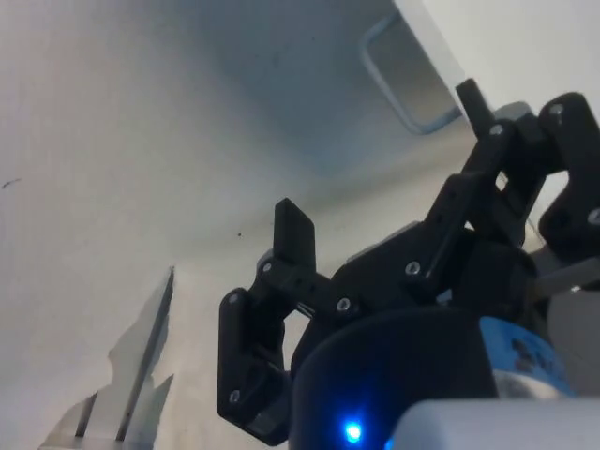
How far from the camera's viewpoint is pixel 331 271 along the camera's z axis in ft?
1.923

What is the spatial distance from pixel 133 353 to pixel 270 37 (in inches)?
12.66

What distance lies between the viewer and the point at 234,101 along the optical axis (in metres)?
0.499

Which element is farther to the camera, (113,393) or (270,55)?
(113,393)

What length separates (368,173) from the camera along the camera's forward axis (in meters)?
0.560

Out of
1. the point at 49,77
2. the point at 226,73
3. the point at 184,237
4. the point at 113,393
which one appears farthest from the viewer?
the point at 113,393

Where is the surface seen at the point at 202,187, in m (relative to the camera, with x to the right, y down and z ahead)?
(-0.090, -0.043, 0.517)

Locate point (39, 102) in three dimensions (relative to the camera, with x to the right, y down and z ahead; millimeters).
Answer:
(-207, -105, 455)

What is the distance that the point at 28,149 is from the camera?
465 millimetres

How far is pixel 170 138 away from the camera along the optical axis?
493 mm

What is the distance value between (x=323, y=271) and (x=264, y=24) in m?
0.243

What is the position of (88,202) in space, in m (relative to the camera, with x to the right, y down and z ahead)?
(-0.183, -0.028, 0.493)

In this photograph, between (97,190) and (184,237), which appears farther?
(184,237)

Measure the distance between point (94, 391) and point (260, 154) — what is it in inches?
10.92

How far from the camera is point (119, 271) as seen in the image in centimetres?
52.2

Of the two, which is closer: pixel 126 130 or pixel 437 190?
pixel 126 130

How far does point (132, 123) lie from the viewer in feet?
1.577

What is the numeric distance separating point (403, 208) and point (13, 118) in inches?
14.27

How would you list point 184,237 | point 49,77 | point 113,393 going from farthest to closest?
1. point 113,393
2. point 184,237
3. point 49,77

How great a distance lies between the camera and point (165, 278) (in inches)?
21.14

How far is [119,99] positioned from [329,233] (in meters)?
0.231

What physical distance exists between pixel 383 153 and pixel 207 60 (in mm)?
189

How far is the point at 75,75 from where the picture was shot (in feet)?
1.496
